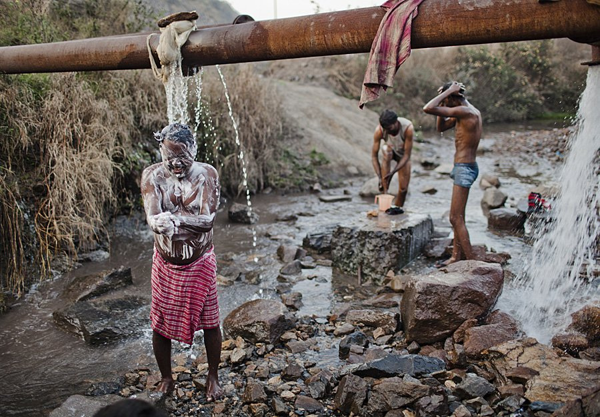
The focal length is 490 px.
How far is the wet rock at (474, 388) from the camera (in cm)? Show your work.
Opposite edges: (454, 392), (494, 386)
Real size ~ 27.6 cm
Size in the image = sqrt((494 - 454)**2 + (392 - 386)**2) = 40 px
Distance from the camera = focal length * real size / size in the image = 490 * 27.6 / 40 = 338.1 cm
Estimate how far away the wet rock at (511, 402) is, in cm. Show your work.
Opposite edges: (501, 409), (522, 396)
Real size ~ 15.7 cm
Size in the image = sqrt((522 - 501)**2 + (409 - 396)**2) = 25 px
Distance from the camera = focal length * real size / size in the image = 490 * 15.7 / 25 = 307.7 cm
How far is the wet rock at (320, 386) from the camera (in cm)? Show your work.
Opposite edges: (308, 391), (334, 378)
Real size ~ 21.3 cm
Size in the image = sqrt((334 - 308)**2 + (391 - 378)**2) = 29 px
Distance from the camera = focal length * real size / size in the image = 490 * 21.3 / 29 = 359.9 cm
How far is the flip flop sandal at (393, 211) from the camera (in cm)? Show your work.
Opposite edges: (385, 212), (404, 210)
Real size ~ 26.7 cm
Size in the image = sqrt((404 - 385)**2 + (212 - 210)**2) = 19 px
Distance from the camera = focal length * real size / size in the image = 490 * 26.7 / 19 = 688.6 cm
